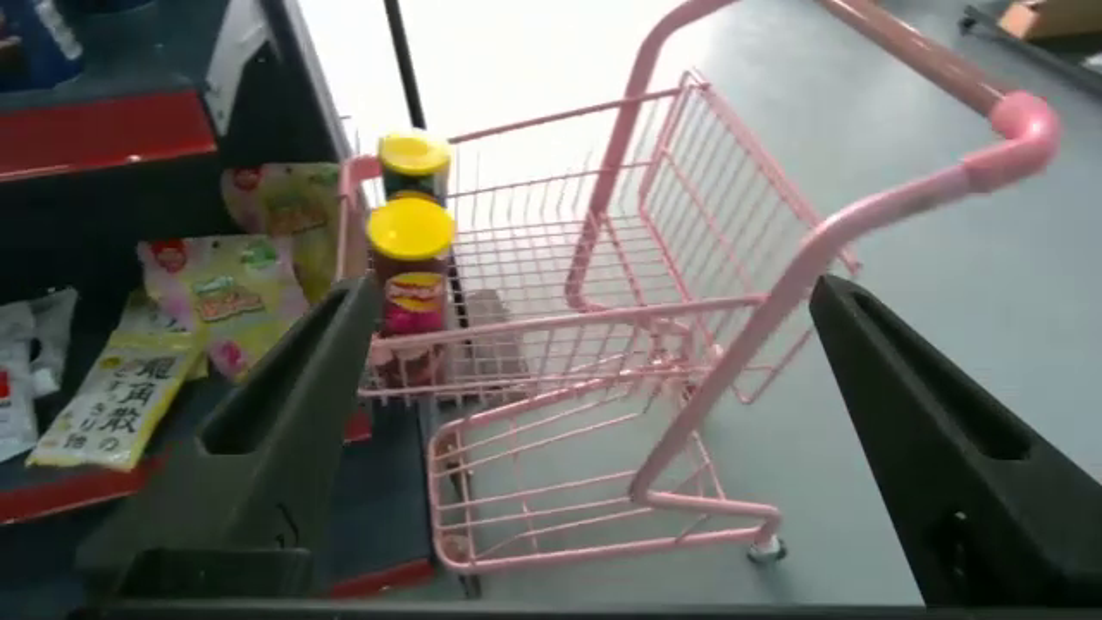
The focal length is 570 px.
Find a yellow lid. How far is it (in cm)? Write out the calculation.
Position in the image: (410, 224)
Opposite edges: (367, 229), (453, 229)
Size in pixels = 453 - 367 = 86 px
Actual size: about 6.6 cm
Distance from the camera = focal length * actual size / size in pixels = 570 * 6.6 / 86 = 43.7 cm
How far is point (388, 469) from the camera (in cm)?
102.5
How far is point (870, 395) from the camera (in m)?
0.098
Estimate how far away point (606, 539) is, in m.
1.132
